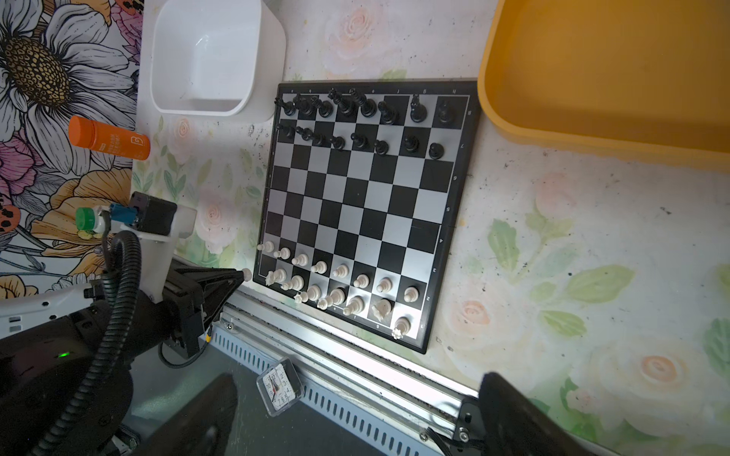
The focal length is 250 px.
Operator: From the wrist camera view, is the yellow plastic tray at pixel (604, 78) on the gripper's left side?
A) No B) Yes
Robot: A) No
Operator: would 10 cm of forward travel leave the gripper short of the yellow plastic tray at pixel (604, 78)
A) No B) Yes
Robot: B) Yes
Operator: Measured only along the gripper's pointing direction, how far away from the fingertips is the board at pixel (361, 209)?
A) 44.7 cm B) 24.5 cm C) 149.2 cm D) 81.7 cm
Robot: B) 24.5 cm
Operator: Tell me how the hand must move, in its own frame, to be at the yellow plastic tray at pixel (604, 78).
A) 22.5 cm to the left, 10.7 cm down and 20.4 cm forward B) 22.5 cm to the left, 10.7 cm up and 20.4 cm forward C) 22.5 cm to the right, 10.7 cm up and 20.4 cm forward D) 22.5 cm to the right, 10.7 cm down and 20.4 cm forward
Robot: C) 22.5 cm to the right, 10.7 cm up and 20.4 cm forward
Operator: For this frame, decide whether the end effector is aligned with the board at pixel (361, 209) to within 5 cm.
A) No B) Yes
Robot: B) Yes
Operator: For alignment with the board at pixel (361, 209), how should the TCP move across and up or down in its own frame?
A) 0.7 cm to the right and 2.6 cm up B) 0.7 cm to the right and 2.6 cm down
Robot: B) 0.7 cm to the right and 2.6 cm down
